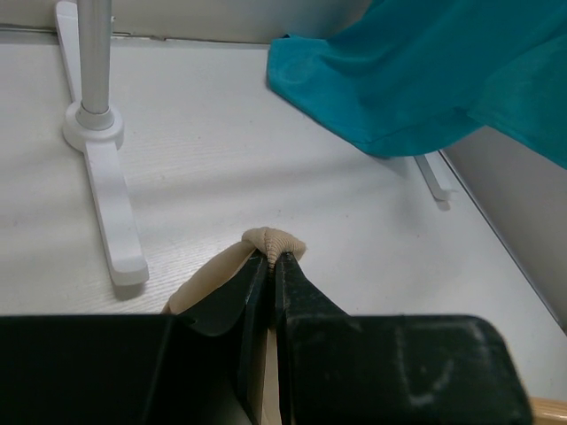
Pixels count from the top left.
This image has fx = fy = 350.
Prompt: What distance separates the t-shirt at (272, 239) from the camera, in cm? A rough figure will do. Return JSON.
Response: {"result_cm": 13}

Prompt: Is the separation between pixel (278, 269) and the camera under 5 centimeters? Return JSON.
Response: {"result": false}

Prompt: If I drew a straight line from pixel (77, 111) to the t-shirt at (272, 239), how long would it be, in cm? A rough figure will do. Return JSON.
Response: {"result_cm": 33}

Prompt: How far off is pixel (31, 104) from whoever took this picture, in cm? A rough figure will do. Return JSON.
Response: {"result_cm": 37}

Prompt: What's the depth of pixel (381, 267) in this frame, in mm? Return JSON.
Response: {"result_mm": 463}

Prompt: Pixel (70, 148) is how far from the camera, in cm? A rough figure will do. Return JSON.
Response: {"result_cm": 37}

